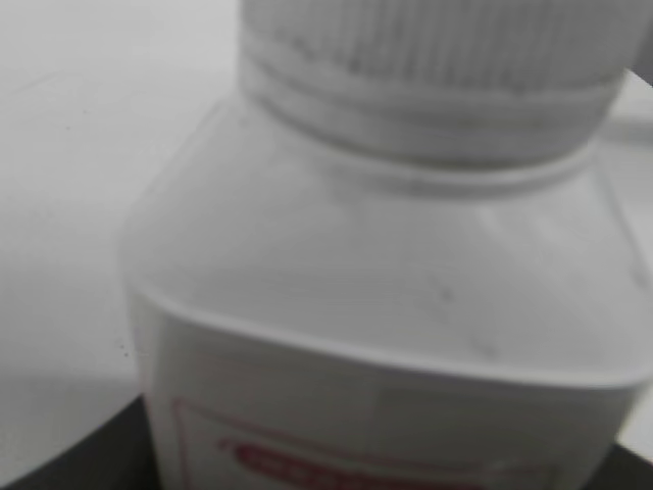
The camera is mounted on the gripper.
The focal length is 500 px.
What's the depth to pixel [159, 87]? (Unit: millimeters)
293 millimeters
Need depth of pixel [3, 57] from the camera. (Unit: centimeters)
29.9 centimeters
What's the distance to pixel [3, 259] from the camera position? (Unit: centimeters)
16.9 centimeters
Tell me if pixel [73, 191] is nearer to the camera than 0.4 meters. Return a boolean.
true
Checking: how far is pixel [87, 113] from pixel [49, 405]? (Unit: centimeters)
17.5 centimeters
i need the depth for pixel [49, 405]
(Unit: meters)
0.127 meters
